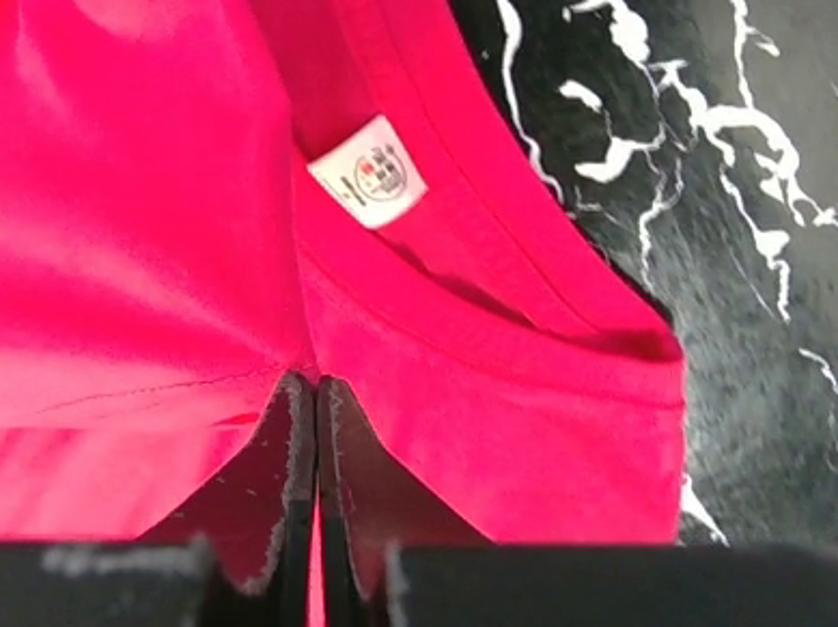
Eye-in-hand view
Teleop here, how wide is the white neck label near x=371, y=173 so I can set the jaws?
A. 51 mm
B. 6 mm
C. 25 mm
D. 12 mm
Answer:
C. 25 mm
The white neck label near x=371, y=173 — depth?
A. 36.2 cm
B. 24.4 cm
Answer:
B. 24.4 cm
